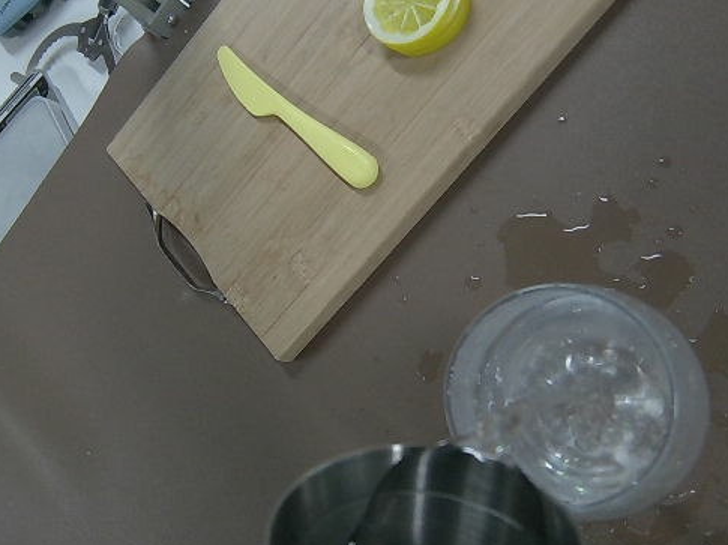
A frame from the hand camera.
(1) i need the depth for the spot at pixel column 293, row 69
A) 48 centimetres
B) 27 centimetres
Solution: A
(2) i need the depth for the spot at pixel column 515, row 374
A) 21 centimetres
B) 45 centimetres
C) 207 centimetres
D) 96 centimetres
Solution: A
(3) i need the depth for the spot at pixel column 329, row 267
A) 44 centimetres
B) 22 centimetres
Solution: A
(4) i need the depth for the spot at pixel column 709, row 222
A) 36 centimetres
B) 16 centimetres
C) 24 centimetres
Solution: A
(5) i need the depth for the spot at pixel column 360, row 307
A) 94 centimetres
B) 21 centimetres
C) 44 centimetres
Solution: C
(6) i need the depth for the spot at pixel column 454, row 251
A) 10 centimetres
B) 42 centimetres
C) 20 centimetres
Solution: B
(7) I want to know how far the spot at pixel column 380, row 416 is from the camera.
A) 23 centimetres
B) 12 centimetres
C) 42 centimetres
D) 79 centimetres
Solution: C
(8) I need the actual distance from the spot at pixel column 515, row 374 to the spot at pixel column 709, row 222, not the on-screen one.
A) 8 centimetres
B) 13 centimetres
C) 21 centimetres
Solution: C
